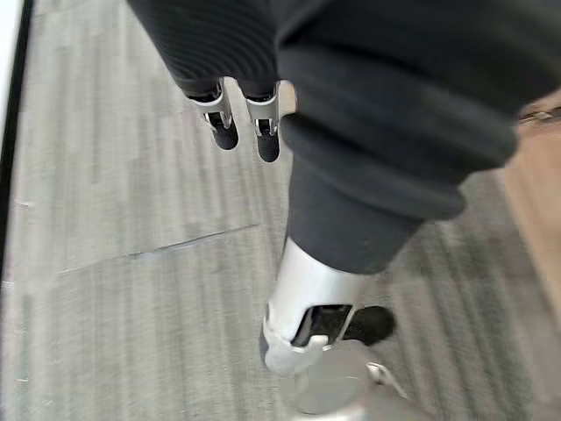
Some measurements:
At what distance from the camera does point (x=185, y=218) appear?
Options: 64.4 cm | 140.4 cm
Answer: 64.4 cm
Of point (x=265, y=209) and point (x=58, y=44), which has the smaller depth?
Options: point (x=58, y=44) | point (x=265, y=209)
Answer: point (x=265, y=209)
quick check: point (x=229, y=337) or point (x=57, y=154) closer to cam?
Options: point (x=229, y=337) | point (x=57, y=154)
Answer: point (x=229, y=337)
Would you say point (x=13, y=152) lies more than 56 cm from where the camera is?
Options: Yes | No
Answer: Yes
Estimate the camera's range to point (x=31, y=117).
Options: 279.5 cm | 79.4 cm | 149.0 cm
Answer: 79.4 cm
